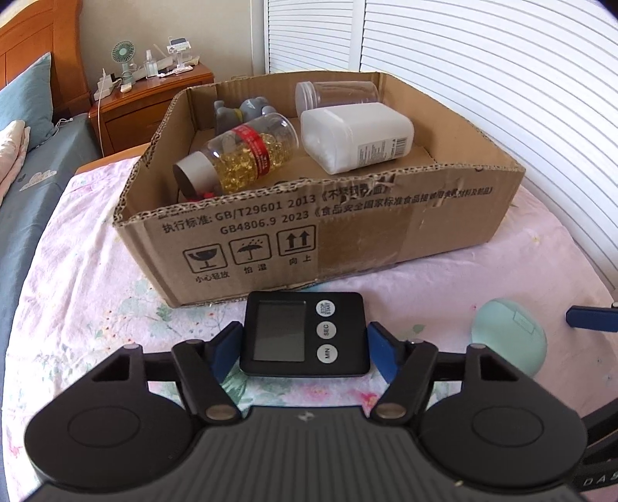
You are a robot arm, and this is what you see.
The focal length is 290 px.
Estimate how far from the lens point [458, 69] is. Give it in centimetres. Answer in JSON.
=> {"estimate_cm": 38.9}
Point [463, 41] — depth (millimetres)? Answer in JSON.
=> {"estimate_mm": 344}
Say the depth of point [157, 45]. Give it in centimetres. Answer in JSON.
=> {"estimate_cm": 88.5}
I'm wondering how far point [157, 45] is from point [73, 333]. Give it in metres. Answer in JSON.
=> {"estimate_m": 1.338}
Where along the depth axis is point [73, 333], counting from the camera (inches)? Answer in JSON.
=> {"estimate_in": 5.9}
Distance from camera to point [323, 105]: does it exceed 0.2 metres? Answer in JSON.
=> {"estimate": true}
